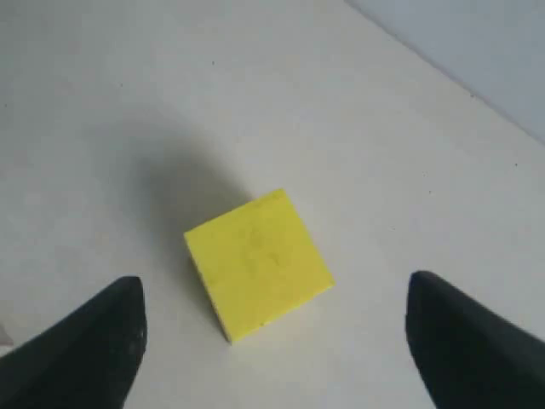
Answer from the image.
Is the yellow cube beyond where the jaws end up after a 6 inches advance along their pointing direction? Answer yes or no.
No.
